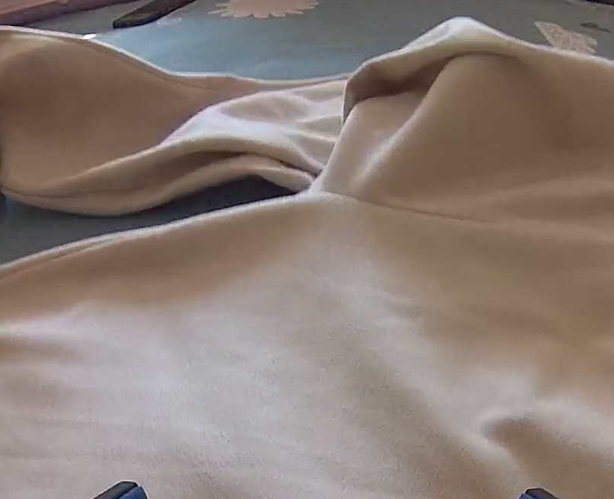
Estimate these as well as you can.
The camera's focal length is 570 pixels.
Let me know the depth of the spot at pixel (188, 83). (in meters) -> Approx. 0.436 m
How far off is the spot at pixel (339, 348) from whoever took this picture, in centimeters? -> Approx. 23.1 cm
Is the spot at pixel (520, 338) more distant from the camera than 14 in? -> No
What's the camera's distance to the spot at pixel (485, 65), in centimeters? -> Approx. 28.4 cm
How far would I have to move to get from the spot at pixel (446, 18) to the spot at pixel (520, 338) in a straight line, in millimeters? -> Approx. 538 mm
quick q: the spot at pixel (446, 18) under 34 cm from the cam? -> No
